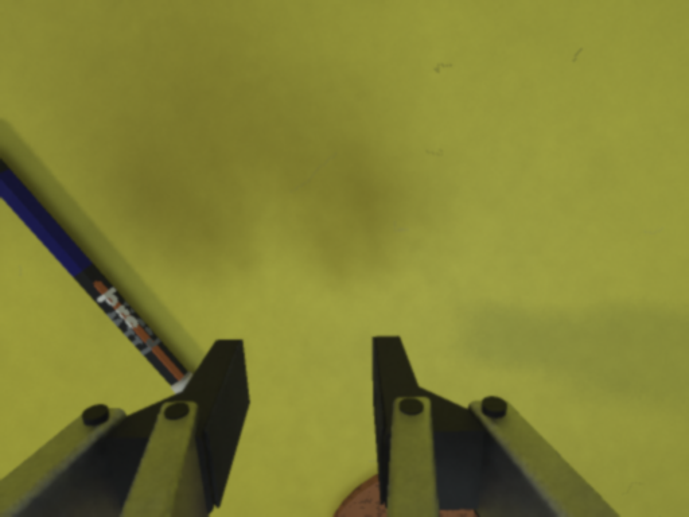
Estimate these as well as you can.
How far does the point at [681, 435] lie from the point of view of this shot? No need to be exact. 179 mm.
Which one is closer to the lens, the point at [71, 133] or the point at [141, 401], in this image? The point at [71, 133].
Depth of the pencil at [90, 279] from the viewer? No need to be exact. 154 mm.
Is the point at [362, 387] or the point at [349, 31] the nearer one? The point at [349, 31].
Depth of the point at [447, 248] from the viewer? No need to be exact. 157 mm.
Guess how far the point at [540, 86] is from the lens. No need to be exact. 141 mm.
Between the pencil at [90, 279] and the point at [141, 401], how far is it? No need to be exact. 49 mm.
